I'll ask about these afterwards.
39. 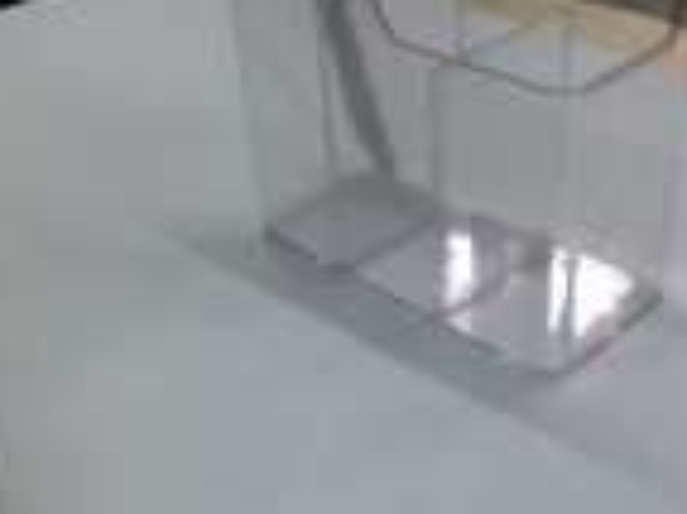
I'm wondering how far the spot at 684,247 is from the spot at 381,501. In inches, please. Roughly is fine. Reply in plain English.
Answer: Around 6 inches, point to point.
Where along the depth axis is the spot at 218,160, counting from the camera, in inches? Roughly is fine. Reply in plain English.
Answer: Estimated at 16 inches.
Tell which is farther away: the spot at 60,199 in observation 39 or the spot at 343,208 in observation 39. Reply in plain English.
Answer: I'd go with the spot at 60,199 in observation 39.
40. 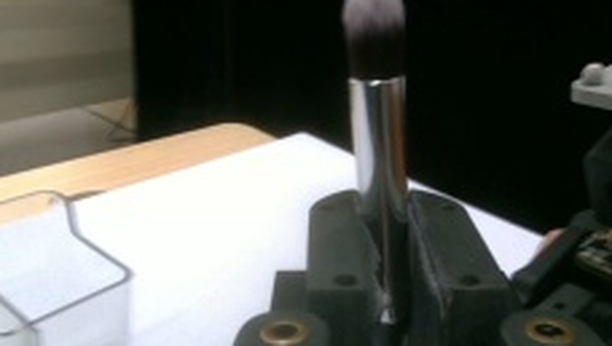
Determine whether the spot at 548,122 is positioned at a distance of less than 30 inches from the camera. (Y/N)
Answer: N.
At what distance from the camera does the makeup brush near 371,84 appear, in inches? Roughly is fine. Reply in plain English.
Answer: That's 3 inches.
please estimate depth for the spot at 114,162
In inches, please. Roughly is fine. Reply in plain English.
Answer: I'd say 22 inches.
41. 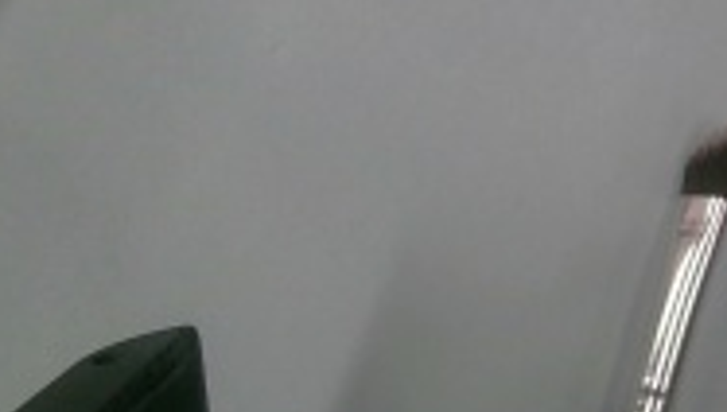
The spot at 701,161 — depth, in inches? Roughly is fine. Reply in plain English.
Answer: That's 6 inches.
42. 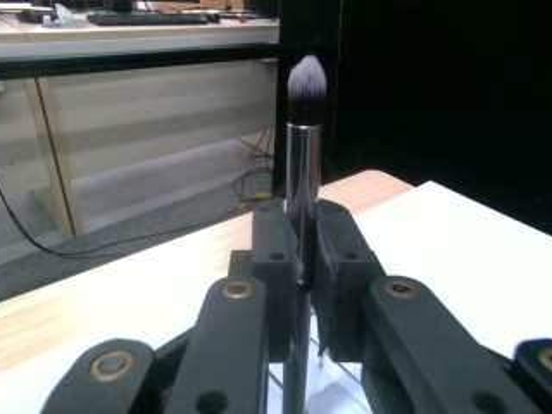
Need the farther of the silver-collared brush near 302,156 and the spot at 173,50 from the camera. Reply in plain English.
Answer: The more distant is the spot at 173,50.
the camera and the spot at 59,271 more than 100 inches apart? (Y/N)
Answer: N.
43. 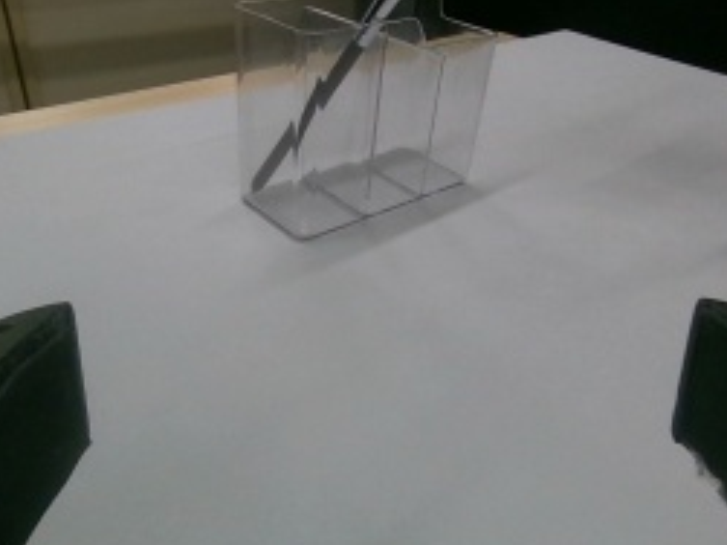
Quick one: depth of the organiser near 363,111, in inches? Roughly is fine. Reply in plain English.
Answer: That's 11 inches.
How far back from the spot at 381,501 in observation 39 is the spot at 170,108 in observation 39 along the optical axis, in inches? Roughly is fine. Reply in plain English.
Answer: About 8 inches.
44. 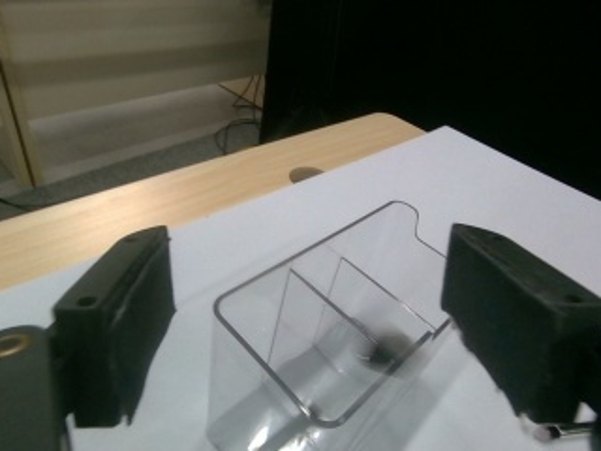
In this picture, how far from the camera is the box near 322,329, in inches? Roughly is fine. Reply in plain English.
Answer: That's 7 inches.
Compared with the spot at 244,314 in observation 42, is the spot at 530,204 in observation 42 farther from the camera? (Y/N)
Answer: Y.
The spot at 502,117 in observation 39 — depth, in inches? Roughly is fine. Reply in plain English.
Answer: The spot at 502,117 in observation 39 sits about 10 inches away.
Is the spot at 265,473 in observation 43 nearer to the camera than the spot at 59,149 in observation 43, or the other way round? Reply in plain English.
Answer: That's the spot at 265,473 in observation 43.
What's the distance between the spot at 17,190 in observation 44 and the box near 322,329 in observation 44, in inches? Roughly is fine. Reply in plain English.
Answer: I get 59 inches.
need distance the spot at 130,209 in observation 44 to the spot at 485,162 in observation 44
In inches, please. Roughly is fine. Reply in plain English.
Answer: Around 16 inches.
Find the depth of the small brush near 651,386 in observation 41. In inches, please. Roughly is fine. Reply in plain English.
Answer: About 5 inches from the camera.
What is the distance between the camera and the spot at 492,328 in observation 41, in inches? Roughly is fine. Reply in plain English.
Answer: Somewhere near 6 inches.
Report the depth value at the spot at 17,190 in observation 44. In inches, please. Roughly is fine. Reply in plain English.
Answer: I'd say 52 inches.
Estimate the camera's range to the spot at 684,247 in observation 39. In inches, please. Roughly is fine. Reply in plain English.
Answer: Estimated at 13 inches.
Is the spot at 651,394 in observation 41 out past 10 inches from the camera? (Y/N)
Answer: N.
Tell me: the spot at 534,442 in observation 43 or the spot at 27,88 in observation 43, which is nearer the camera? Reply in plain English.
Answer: Pretty sure it's the spot at 534,442 in observation 43.
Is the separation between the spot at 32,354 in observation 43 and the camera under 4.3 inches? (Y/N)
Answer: Y.
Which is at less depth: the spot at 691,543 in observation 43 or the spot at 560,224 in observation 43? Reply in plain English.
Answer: The spot at 691,543 in observation 43 is nearer.
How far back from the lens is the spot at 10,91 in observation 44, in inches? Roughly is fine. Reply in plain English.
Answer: The camera is 43 inches from the spot at 10,91 in observation 44.
